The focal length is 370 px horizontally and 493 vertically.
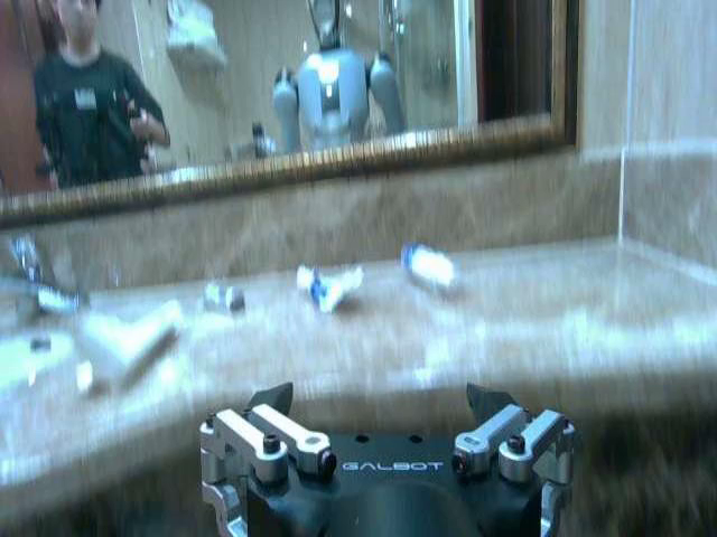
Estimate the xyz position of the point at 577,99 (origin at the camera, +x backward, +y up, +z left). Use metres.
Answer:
(-0.609, 0.224, -0.362)

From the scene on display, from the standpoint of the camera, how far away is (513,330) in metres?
0.400

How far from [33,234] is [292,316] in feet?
2.349

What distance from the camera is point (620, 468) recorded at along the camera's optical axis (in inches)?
13.83

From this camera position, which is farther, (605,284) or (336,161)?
(336,161)

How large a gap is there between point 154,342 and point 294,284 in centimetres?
26.4

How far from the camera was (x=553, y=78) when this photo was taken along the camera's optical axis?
59.7 cm

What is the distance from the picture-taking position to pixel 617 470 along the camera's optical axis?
13.87 inches

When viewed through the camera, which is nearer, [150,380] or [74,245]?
[150,380]

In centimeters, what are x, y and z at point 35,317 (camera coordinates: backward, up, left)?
(-73.4, -6.2, 66.4)

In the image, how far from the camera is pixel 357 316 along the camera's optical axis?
501mm

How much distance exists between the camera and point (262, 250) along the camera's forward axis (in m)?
0.741

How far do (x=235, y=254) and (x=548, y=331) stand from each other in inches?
23.27

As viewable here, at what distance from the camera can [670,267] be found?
49.3 centimetres

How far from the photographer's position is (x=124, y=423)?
1.127 feet

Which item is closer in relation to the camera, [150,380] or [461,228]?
[150,380]

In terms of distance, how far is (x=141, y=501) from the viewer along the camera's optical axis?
0.358 m

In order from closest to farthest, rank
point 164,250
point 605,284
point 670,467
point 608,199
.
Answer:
point 670,467, point 605,284, point 608,199, point 164,250

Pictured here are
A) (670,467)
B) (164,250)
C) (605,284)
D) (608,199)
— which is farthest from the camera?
(164,250)

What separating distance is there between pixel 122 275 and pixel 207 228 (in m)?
0.221

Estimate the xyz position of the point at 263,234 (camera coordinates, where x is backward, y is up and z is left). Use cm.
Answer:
(-73.7, 6.3, 19.9)

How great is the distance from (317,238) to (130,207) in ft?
1.359

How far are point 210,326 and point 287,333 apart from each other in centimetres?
14.7
